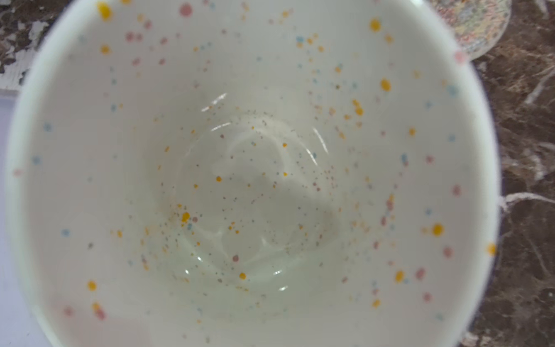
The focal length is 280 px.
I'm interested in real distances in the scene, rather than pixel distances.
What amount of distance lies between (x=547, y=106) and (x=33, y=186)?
1.115 feet

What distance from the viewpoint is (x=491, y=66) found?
254 millimetres

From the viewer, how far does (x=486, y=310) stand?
8.75 inches

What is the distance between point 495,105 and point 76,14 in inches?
11.51

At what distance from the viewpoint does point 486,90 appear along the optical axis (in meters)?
0.25

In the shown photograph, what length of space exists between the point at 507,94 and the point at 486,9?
66mm

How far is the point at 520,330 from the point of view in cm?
22.3

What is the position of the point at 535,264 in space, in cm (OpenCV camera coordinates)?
(20.0, 6.7, 23.3)

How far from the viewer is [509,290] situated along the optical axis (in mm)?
227

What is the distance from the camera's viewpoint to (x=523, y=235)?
0.23 m

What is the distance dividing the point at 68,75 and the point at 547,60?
34.3cm

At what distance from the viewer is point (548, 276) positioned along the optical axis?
233mm

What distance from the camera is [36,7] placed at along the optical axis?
0.693 feet

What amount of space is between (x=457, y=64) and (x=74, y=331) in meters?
0.08

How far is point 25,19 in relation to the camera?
0.685ft

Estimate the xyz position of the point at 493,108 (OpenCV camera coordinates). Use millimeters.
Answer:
(173, -48, 248)

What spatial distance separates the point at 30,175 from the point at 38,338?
207 millimetres

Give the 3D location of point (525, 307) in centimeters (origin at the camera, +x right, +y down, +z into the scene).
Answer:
(19.0, 9.7, 22.7)
